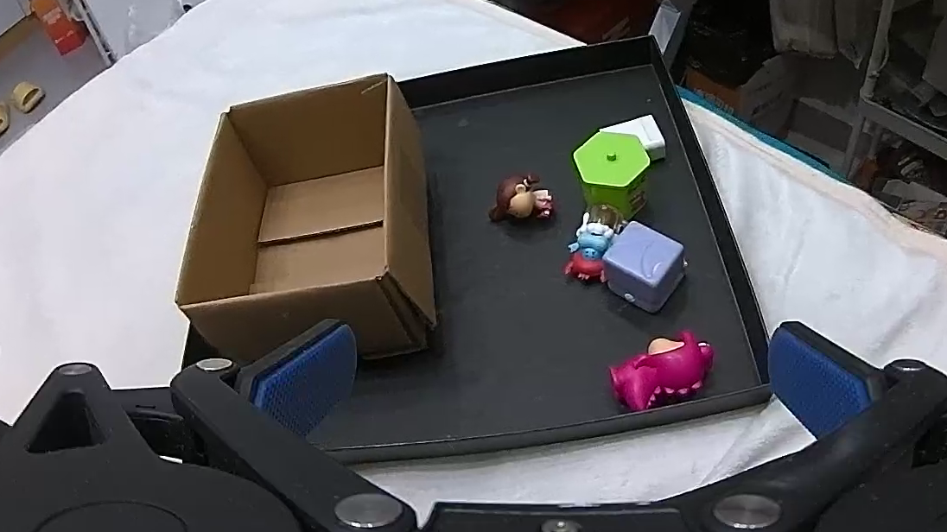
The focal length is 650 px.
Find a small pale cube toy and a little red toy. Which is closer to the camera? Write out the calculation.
Small pale cube toy: pixel (645, 264), depth ~ 41.1 cm
Little red toy: pixel (673, 370), depth ~ 37.2 cm
Compare the depths: 37.2 < 41.1
Answer: little red toy
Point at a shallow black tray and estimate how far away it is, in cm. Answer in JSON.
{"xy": [524, 342], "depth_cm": 42.7}
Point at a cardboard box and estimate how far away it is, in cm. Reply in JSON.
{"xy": [308, 221], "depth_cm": 50.9}
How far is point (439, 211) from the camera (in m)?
0.515
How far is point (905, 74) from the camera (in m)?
0.768
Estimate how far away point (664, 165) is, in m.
0.518
